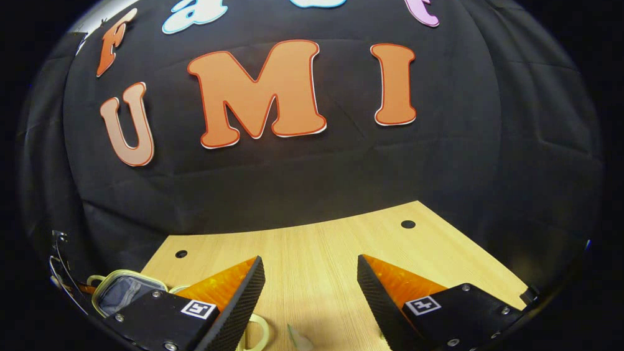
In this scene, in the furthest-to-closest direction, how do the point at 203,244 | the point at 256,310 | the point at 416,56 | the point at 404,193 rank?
the point at 404,193 > the point at 203,244 > the point at 416,56 > the point at 256,310

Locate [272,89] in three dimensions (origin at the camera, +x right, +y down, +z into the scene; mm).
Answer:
(-103, -258, 478)

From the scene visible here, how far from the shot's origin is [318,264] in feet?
1.740

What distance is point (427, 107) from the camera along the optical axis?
0.585m

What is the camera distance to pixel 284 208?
0.679 meters

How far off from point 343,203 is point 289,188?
0.209 m

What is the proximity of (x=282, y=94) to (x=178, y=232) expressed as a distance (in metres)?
0.712

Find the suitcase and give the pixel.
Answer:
(119, 291)

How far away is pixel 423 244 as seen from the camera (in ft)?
1.722

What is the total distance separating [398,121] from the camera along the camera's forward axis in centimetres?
59.2

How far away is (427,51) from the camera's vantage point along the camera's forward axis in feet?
1.593

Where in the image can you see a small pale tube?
(299,338)

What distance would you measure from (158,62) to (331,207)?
2.651 feet

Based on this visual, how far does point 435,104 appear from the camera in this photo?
581mm

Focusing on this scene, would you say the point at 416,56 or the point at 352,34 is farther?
the point at 416,56

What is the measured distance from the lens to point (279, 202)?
0.664m

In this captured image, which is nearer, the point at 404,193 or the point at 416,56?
the point at 416,56

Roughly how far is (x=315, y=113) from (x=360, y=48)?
0.269 metres

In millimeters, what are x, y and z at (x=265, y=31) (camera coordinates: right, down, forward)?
(-121, -443, 399)
